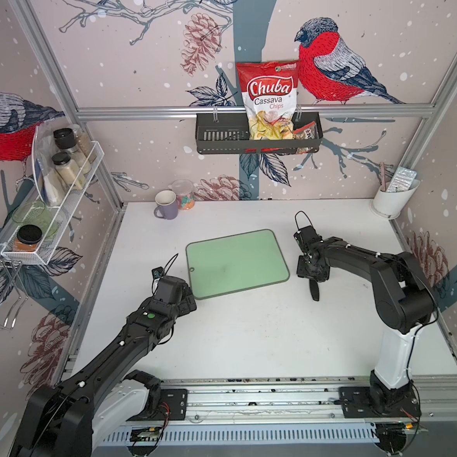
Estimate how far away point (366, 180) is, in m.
1.215
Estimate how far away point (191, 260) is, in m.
1.039
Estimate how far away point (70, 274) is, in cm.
95.0
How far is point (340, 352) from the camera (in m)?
0.835
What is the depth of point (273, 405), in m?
0.753
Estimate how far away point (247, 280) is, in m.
0.973
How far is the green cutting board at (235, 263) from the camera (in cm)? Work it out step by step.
Edge pixels: (187, 272), (283, 254)
True size ≈ 35.6 cm
Size in pixels = √((283 − 187)² + (272 − 254)²) = 98 px
Focal length ≈ 280 px
Depth = focal length × true size ÷ size in pixels = 280 × 35.6 ÷ 98 = 101.7 cm
